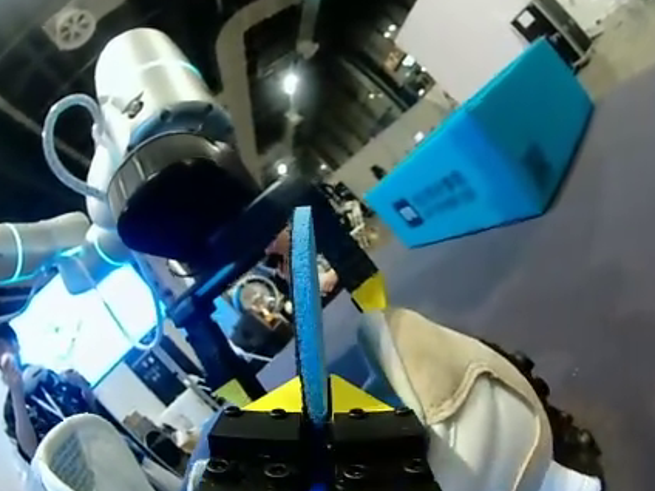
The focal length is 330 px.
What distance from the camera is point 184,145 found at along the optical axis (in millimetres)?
144

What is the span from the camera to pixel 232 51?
5580 millimetres

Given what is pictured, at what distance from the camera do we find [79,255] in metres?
0.476

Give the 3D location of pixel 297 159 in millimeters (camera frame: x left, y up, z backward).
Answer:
(752, 2168, -8000)

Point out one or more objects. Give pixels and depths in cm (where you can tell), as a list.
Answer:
- thin blue strip [305,295]
- shoe [468,403]: 8.4 cm

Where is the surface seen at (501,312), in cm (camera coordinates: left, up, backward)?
(-14.6, -5.5, -24.2)

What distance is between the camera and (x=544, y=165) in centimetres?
30.8

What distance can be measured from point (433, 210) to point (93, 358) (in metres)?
1.837

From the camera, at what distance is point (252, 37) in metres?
5.559

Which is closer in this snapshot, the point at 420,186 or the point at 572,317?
the point at 572,317

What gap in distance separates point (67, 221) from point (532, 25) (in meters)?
6.215

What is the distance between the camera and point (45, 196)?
448.7cm

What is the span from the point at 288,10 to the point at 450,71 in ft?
11.314

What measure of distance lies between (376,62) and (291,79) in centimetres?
206.6

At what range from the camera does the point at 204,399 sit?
3.748 m

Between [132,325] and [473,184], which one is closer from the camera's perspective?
[473,184]

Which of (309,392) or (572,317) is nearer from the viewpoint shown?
(309,392)

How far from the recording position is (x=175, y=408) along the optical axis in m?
3.619
